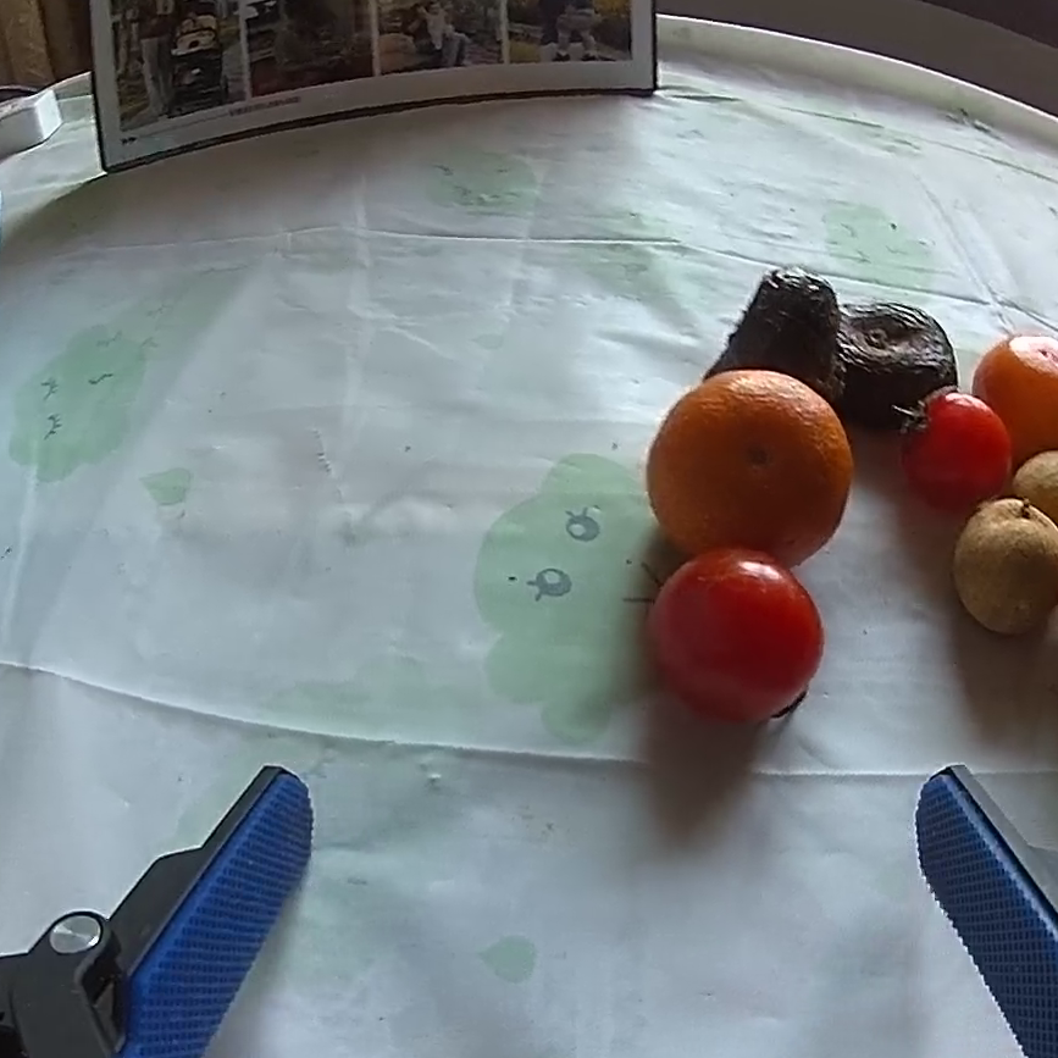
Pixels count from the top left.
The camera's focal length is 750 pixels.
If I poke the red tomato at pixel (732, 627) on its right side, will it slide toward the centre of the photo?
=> yes
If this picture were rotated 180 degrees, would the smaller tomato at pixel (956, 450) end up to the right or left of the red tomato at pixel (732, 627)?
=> left
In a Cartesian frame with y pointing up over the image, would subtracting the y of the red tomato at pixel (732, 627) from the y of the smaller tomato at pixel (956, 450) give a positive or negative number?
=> positive
